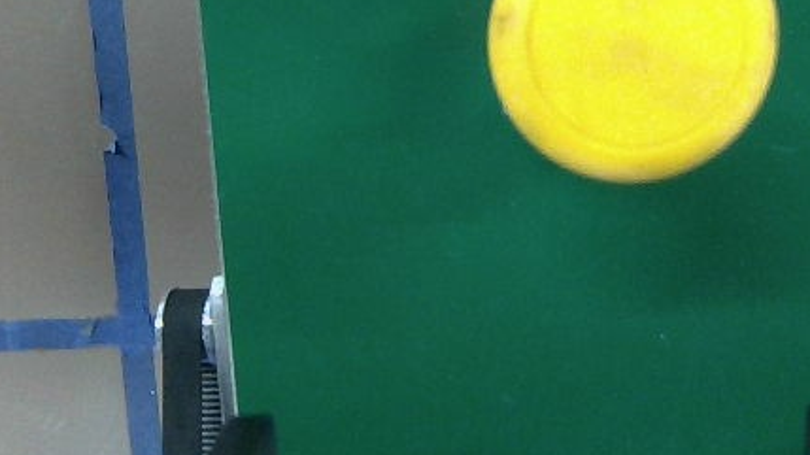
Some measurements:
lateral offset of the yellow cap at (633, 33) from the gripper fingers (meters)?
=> right by 0.017
